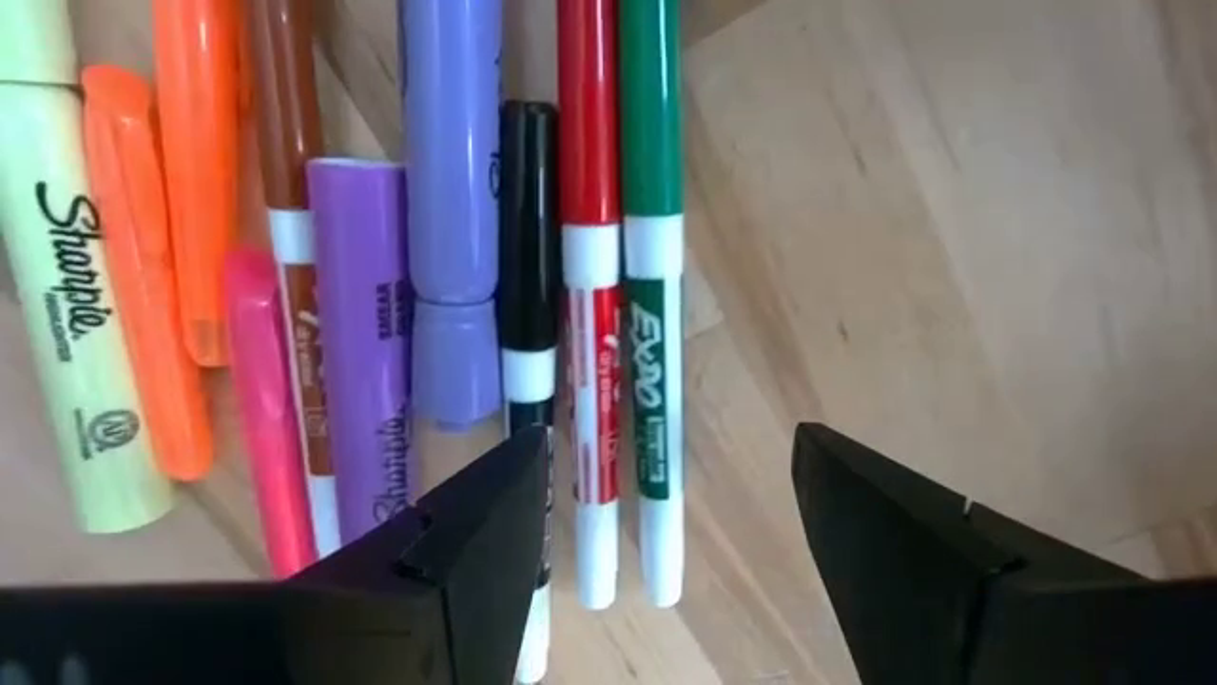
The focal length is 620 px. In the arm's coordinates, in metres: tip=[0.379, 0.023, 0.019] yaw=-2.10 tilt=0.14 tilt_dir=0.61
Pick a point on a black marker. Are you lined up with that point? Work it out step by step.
Black marker: pixel (523, 267)
Going straight down, the gripper lands at: (684, 409)
Gap right in the image ≈ -0.033 m
Gap up in the image ≈ 0.028 m
Image right, in the arm's axes = (cos(yaw), sin(yaw)) = (cos(-2.10), sin(-2.10)) = (-0.505, -0.863)
Image up, in the arm's axes = (-sin(yaw), cos(yaw)) = (0.863, -0.505)
Move = gap right * image right + gap up * image up = -0.033 * (-0.505, -0.863) + 0.028 * (0.863, -0.505) = (0.041, 0.014) m
Goal = tip + move = (0.379, 0.023) + (0.041, 0.014) = (0.420, 0.037) m
Distance to move = sqrt(0.041^2 + 0.014^2) = 0.043 m
Lined up (within 0.02 m)? 0.043 >= 0.02, so no
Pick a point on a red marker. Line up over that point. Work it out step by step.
Red marker: pixel (588, 267)
Going straight down, the gripper lands at: (684, 409)
Gap right in the image ≈ -0.018 m
Gap up in the image ≈ 0.029 m
Image right, in the arm's axes = (cos(yaw), sin(yaw)) = (cos(-2.10), sin(-2.10)) = (-0.505, -0.863)
Image up, in the arm's axes = (-sin(yaw), cos(yaw)) = (0.863, -0.505)
Move = gap right * image right + gap up * image up = -0.018 * (-0.505, -0.863) + 0.029 * (0.863, -0.505) = (0.034, 0.001) m
Goal = tip + move = (0.379, 0.023) + (0.034, 0.001) = (0.413, 0.024) m
Distance to move = sqrt(0.034^2 + 0.001^2) = 0.034 m
Lined up before the move (within 0.02 m)? 0.034 >= 0.02, so no
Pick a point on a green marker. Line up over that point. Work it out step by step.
Green marker: pixel (649, 267)
Going straight down, the gripper lands at: (684, 409)
Gap right in the image ≈ -0.007 m
Gap up in the image ≈ 0.030 m
Image right, in the arm's axes = (cos(yaw), sin(yaw)) = (cos(-2.10), sin(-2.10)) = (-0.505, -0.863)
Image up, in the arm's axes = (-sin(yaw), cos(yaw)) = (0.863, -0.505)
Move = gap right * image right + gap up * image up = -0.007 * (-0.505, -0.863) + 0.030 * (0.863, -0.505) = (0.029, -0.009) m
Goal = tip + move = (0.379, 0.023) + (0.029, -0.009) = (0.408, 0.014) m
Distance to move = sqrt(0.029^2 + (-0.009)^2) = 0.030 m
Lined up before the move (within 0.02 m)? 0.030 >= 0.02, so no
